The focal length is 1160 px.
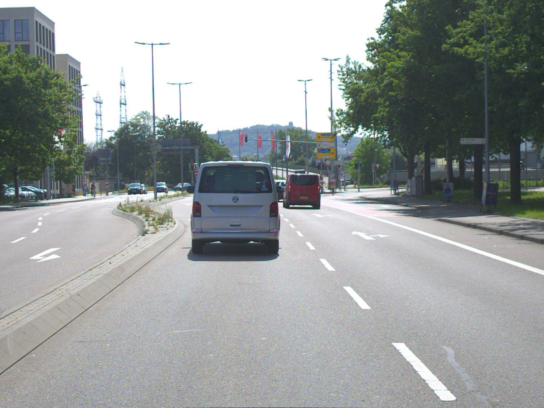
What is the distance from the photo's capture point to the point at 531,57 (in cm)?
4986

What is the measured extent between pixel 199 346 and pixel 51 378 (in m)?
2.12

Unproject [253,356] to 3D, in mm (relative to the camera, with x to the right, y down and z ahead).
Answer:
(-164, 1341, 10289)

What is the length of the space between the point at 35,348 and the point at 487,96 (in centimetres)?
4581

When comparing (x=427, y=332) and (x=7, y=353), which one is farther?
(x=427, y=332)

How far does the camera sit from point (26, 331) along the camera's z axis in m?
10.7

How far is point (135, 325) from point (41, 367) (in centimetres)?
293

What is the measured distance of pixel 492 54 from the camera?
50.2m

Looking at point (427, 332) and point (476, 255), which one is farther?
point (476, 255)

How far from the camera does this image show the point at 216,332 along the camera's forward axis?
12.0 metres

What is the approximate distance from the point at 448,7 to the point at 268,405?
50546mm

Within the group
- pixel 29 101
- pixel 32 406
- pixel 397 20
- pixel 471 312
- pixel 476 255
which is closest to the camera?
pixel 32 406

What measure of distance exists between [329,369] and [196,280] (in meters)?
8.60

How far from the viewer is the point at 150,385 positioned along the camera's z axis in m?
8.70

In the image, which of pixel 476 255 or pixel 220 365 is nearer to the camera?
pixel 220 365

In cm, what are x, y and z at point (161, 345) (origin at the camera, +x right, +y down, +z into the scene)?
(-104, 132, 1096)

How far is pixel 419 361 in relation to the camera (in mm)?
10095

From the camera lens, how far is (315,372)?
9.58 metres

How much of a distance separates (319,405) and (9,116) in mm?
70009

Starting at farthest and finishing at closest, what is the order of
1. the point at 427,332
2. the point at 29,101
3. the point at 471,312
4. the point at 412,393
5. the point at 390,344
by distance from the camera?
1. the point at 29,101
2. the point at 471,312
3. the point at 427,332
4. the point at 390,344
5. the point at 412,393

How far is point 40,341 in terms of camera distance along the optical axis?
10.8 metres

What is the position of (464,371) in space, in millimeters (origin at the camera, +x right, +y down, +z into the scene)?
(1559, 1344, 9440)

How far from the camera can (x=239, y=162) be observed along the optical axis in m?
23.5
